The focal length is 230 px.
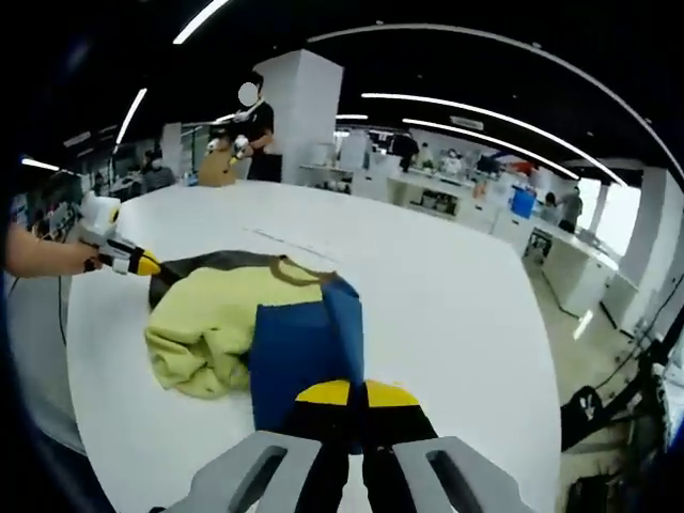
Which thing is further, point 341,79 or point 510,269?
point 341,79

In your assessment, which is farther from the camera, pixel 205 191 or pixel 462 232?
pixel 205 191

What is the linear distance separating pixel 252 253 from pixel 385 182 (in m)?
2.092

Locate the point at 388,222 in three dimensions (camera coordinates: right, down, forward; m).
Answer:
(0.120, -0.170, 0.736)

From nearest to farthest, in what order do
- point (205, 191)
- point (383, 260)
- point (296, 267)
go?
1. point (296, 267)
2. point (383, 260)
3. point (205, 191)

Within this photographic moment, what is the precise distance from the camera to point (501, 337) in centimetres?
28.2

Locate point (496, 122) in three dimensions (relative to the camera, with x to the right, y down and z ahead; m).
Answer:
(3.581, -3.771, 3.848)

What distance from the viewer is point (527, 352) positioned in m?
0.247

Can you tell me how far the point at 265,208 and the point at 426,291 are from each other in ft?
2.074

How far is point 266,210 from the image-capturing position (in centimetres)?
73.9

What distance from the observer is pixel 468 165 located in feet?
15.344

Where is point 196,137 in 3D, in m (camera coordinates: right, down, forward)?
(-3.770, -3.300, 3.762)

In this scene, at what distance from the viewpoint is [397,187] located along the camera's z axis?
2.543 meters

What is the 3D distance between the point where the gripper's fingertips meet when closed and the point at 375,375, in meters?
0.124

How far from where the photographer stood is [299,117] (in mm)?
2389

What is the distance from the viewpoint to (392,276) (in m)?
0.437

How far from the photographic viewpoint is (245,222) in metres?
0.620

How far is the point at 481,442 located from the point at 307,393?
19.2 cm

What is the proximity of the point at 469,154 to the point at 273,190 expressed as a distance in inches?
216.59

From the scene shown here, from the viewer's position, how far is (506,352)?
0.824 ft

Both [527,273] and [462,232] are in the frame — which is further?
[527,273]

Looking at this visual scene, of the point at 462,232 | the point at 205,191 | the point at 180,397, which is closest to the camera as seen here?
the point at 180,397

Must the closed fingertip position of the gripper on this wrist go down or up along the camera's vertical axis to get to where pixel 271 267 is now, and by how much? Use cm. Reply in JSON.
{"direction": "up", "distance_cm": 6.7}

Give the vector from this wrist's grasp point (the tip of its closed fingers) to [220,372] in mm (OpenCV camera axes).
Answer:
(-146, 46, 61)

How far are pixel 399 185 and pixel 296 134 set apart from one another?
4.885ft

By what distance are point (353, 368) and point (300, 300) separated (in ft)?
0.766

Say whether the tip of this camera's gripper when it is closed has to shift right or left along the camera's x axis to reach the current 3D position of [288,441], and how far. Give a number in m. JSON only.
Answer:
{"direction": "left", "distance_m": 0.031}
